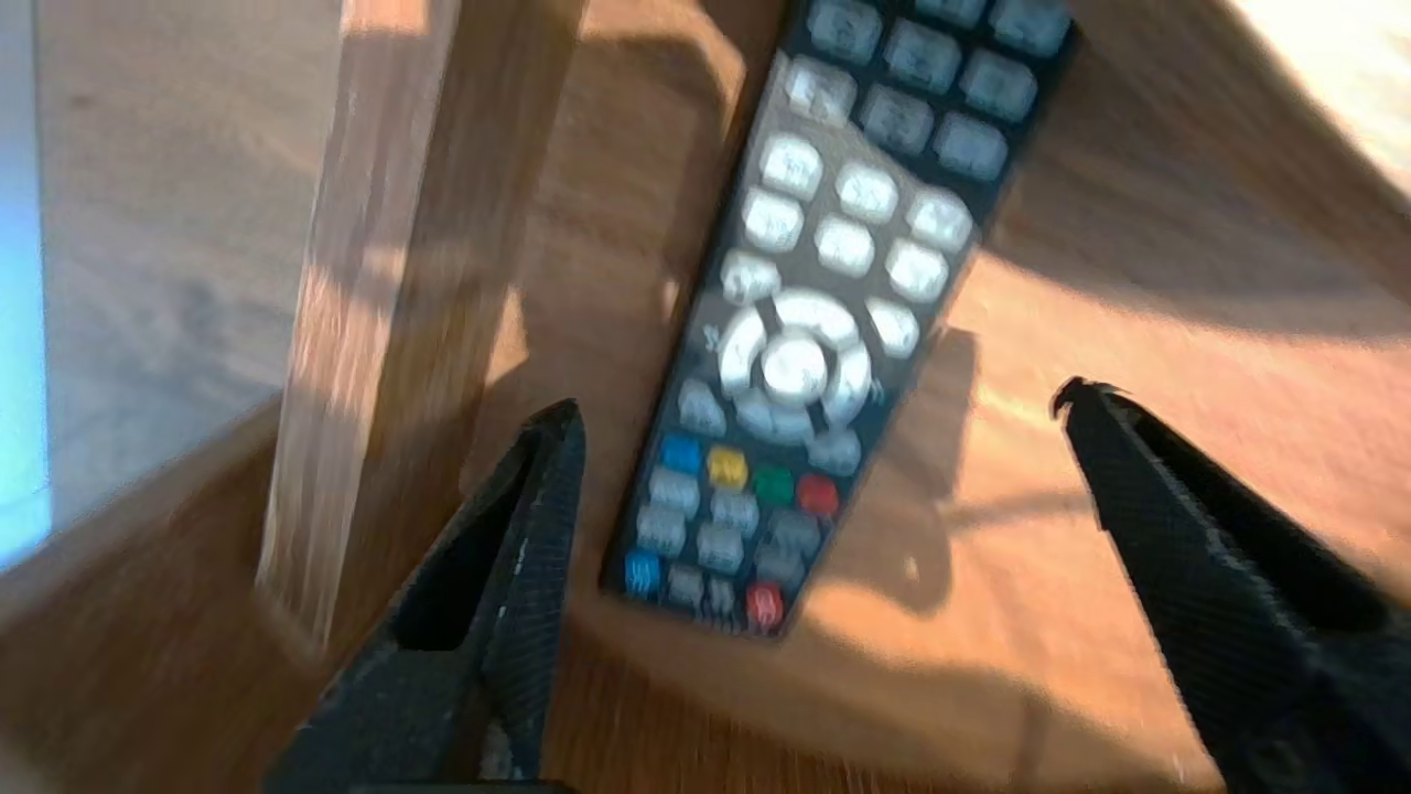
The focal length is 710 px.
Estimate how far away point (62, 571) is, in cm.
12.2
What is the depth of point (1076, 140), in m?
0.143
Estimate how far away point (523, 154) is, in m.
0.135
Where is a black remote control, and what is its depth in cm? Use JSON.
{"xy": [746, 483], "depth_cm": 16.5}
